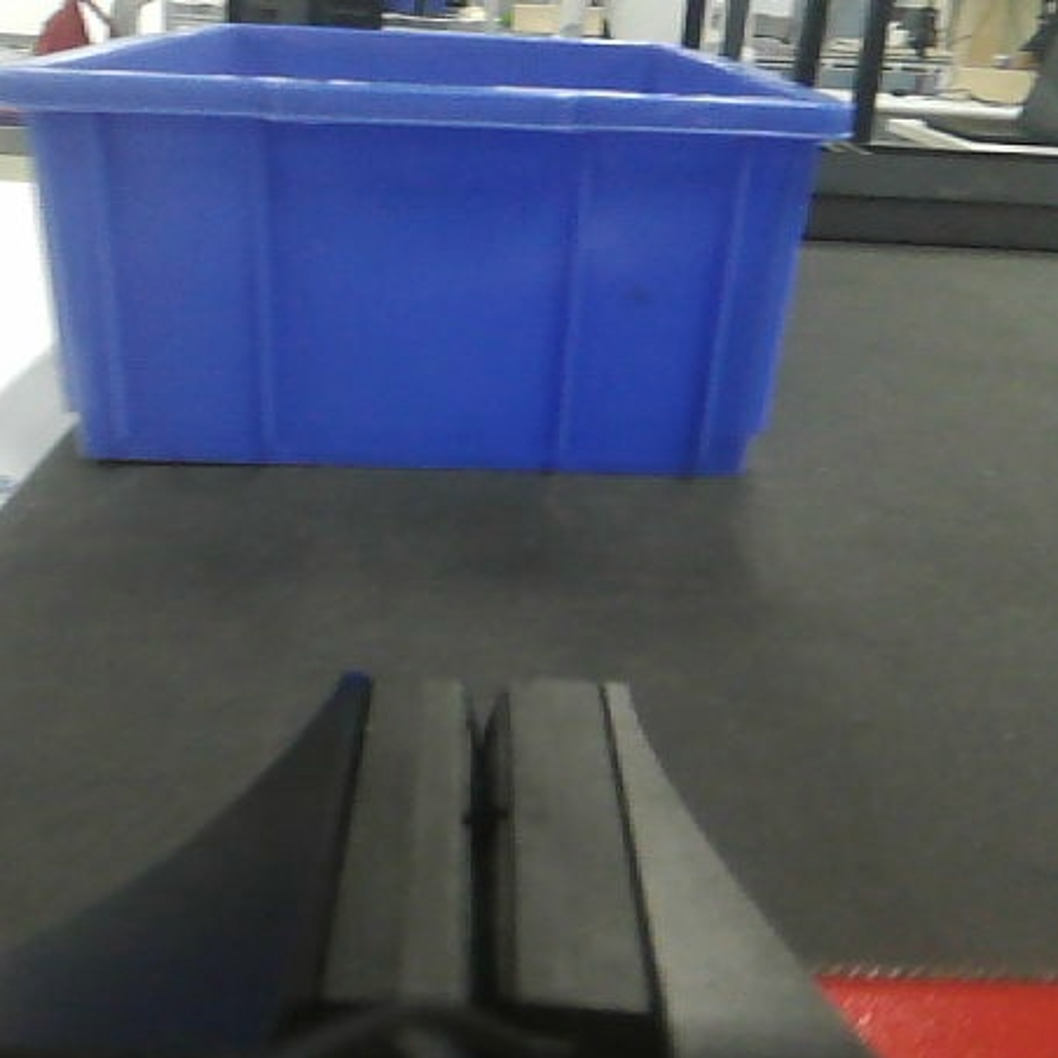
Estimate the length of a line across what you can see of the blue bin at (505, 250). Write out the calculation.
True span ≈ 31.7 cm
Edge pixels: (45, 239), (797, 258)
Apparent span = √((797 - 45)² + (258 - 239)²) = 752 px
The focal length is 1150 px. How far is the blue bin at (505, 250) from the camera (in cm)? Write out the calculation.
Depth = focal length · true span / apparent span = 1150 · 31.7 / 752 = 48.5 cm
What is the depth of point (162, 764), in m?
0.34
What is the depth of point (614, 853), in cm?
9.1
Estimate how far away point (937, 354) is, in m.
0.76
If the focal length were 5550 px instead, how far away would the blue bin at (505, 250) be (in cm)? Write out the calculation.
Depth = focal length · true span / apparent span = 5550 · 31.7 / 752 = 234.0 cm
